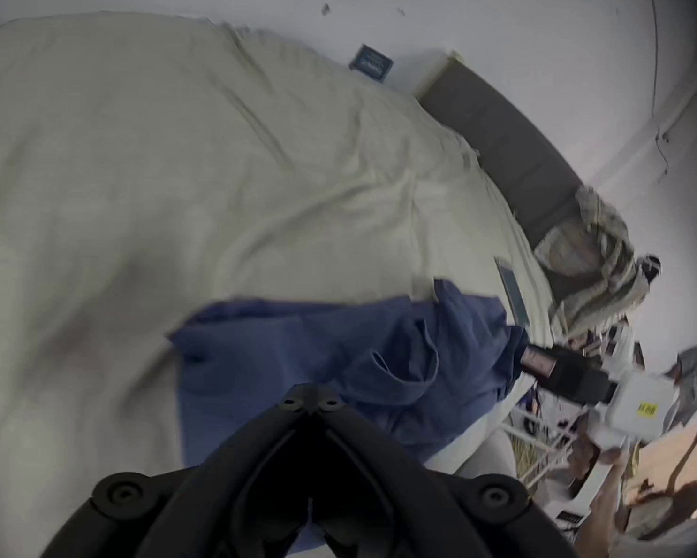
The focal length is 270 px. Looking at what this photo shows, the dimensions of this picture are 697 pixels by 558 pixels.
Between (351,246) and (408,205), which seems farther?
(408,205)

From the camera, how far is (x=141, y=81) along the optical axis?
0.702ft

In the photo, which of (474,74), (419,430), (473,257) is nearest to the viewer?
(419,430)

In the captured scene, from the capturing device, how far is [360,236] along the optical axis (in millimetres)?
309

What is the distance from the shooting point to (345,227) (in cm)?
30.1

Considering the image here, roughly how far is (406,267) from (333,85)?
0.499 m

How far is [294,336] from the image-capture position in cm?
18.2

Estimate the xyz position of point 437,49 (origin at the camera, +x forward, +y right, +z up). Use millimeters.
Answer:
(881, 453, 1022)

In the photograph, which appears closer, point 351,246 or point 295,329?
point 295,329

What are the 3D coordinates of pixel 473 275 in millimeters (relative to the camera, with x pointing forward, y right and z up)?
(456, 228, 6)

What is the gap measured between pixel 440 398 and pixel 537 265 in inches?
27.09

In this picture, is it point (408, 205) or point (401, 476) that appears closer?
point (401, 476)

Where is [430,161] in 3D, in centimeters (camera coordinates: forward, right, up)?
(58.3, 20.2, 27.5)

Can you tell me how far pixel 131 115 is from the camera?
0.187 m

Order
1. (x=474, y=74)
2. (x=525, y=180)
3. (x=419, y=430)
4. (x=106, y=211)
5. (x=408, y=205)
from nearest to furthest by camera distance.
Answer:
1. (x=106, y=211)
2. (x=419, y=430)
3. (x=408, y=205)
4. (x=525, y=180)
5. (x=474, y=74)

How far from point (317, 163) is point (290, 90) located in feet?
0.707

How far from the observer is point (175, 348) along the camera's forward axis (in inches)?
5.74

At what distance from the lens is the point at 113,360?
116 mm

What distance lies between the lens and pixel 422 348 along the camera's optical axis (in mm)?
235

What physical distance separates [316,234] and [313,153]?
5.31 inches

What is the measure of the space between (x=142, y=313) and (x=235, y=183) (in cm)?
15.2

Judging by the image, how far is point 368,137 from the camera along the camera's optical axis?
0.456 meters

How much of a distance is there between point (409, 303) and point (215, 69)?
0.466m
